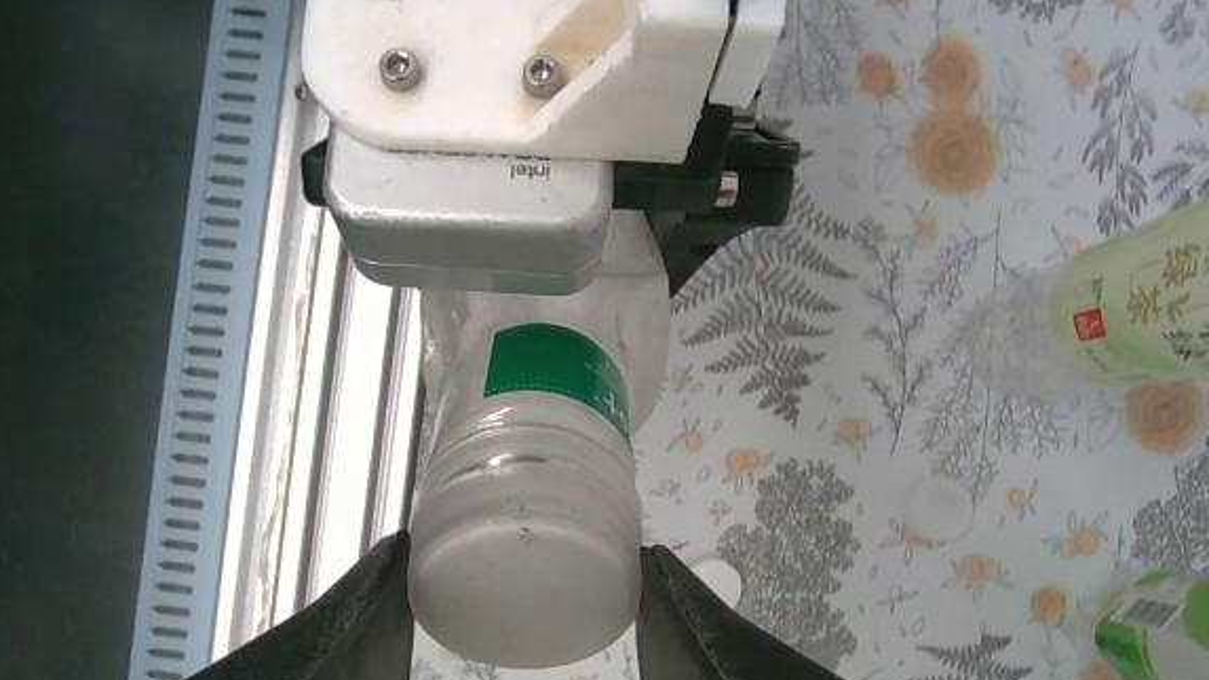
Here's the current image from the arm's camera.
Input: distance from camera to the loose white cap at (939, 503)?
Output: 42.3 centimetres
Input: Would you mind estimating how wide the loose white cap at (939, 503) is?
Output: 3.4 centimetres
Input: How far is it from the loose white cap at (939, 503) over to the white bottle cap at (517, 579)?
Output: 36.0 centimetres
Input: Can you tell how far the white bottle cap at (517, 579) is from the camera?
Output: 13.0 centimetres
